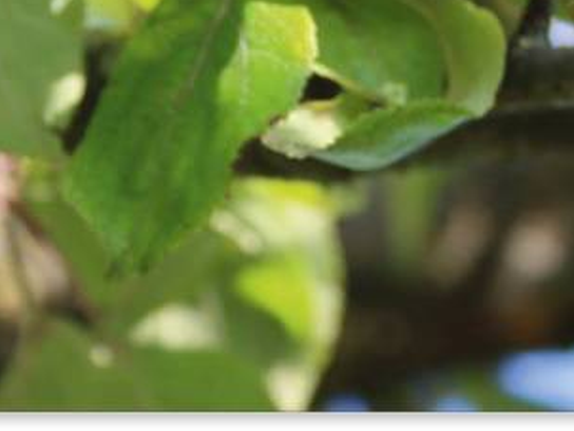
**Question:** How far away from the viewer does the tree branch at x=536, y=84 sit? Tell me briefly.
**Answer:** The camera is 66.7 cm from the tree branch at x=536, y=84.

